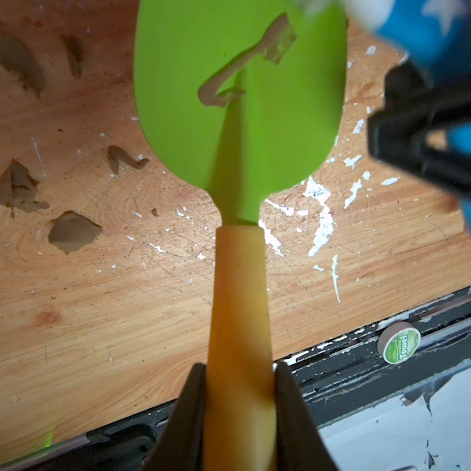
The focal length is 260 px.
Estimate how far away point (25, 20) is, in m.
0.128
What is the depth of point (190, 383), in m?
0.082
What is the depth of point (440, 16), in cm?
7.2
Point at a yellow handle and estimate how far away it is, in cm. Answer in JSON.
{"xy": [240, 404], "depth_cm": 7.0}
